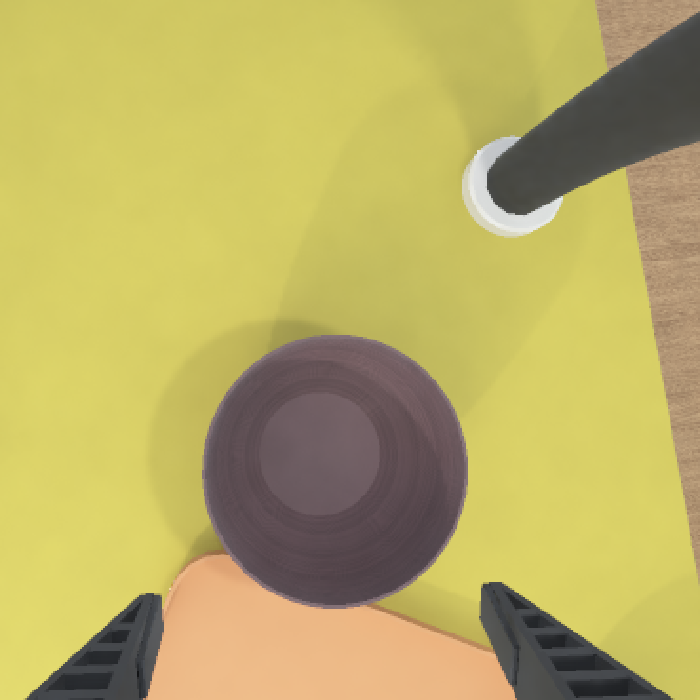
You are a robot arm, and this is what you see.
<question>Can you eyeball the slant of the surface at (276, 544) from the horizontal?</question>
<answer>approx. 60°</answer>
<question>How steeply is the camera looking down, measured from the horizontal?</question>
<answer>approx. 80°</answer>
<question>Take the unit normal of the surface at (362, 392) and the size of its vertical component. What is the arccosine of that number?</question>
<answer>approx. 48°</answer>
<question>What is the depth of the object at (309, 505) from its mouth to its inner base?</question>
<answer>approx. 3.8 in</answer>
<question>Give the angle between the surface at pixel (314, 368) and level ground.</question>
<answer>approx. 56°</answer>
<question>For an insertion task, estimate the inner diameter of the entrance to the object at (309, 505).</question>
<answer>approx. 7.3 in</answer>
